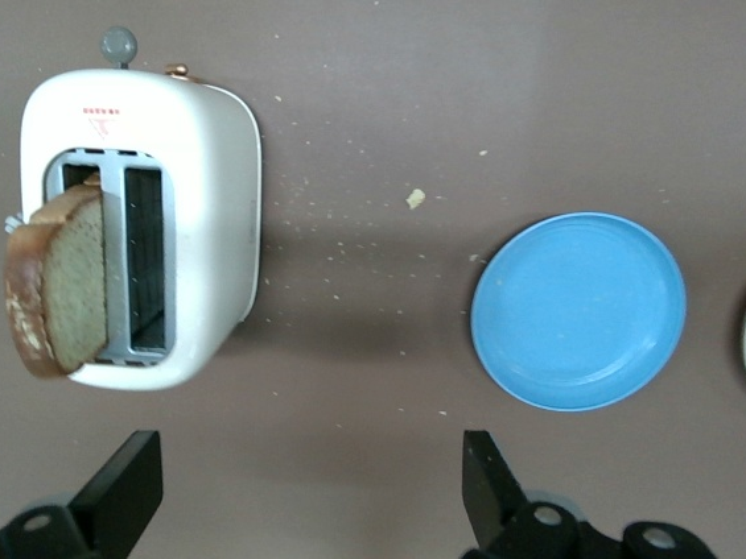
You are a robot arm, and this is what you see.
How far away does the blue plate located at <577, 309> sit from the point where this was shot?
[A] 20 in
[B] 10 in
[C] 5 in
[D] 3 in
[A]
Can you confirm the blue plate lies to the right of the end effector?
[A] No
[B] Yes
[B]
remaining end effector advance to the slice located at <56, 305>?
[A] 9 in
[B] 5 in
[B]
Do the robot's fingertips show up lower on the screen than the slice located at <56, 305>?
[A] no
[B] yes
[B]
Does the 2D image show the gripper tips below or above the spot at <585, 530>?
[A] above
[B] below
[A]
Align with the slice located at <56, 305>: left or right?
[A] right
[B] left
[B]
